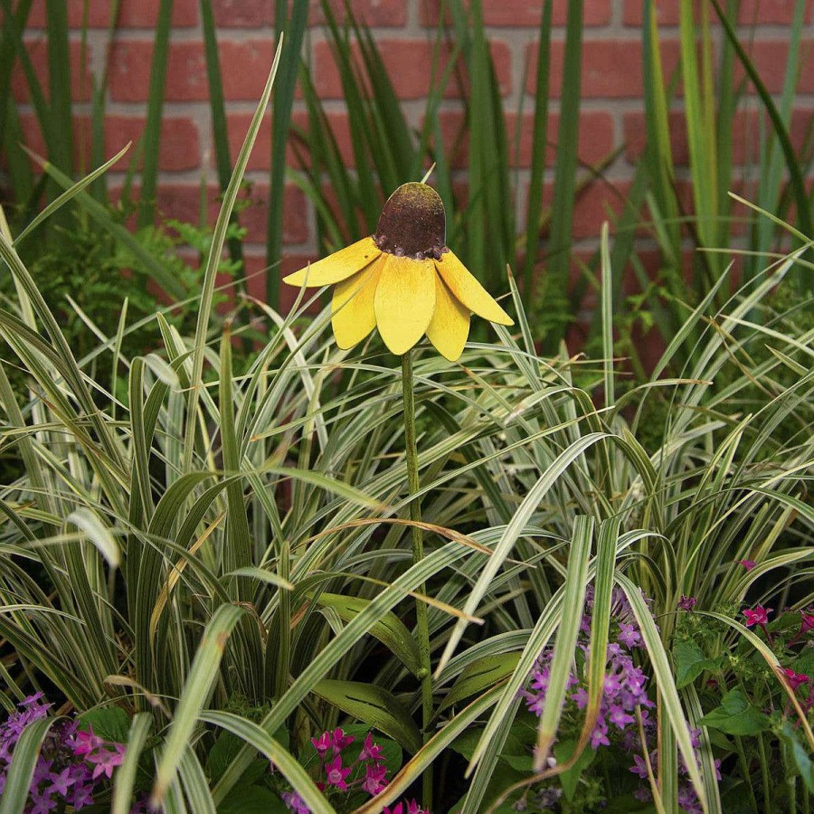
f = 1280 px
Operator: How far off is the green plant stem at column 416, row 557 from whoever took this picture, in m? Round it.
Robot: 0.83
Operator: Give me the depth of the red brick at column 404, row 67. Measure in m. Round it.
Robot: 1.50
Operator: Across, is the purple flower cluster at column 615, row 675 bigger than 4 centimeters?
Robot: Yes
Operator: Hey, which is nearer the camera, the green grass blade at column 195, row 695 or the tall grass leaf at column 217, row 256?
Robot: green grass blade
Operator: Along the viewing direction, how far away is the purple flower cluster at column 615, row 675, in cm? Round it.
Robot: 77
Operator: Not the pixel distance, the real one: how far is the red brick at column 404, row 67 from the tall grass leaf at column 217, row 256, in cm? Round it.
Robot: 75
